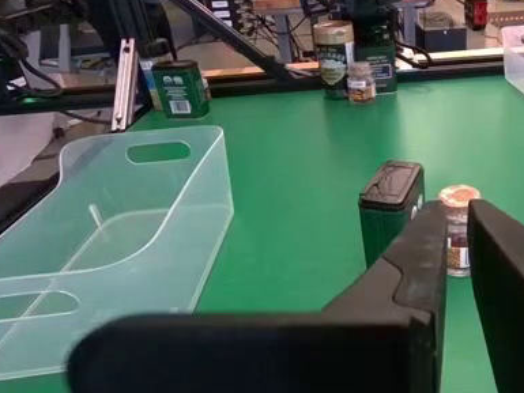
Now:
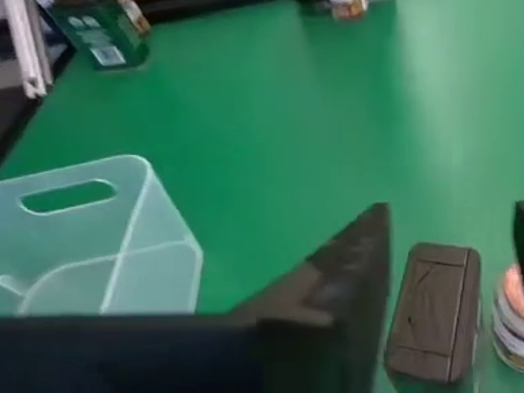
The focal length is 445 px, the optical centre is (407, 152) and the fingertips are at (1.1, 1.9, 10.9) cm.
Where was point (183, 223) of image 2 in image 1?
[227, 185]
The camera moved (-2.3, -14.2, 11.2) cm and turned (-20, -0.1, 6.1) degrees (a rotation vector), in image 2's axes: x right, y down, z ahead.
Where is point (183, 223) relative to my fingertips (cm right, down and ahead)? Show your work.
Same point in image 1: (227, 185)
Lens distortion: small
Corrected for the turn = (227, 185) rotated by (20, 0.1, -6.1) degrees = (219, 47)
Shift in y = 47 - 223 = -176 px
Pixels from centre = 47 - 152 = -105 px
Depth = (focal length * move down - pixels from centre * move ahead) / shift = (445 * (-14.2) - (-105) * 11.2) / (-176) = (-6319 - (-1176)) / (-176) = -5143 / (-176) = 29.2 cm
Right of the camera = (x - centre x) * depth / focal length = (183 - 407) * 29.2 / 445 = -14.7 cm
Down from the camera = (y - centre y) * depth / focal length = (223 - 152) * 29.2 / 445 = 4.7 cm
From the fingertips = (right, down, depth) - fingertips = (-14.7, 4.7, 29.2) - (1.1, 1.9, 10.9) = (-15.8, 2.8, 18.3) cm
Between the fingers? no
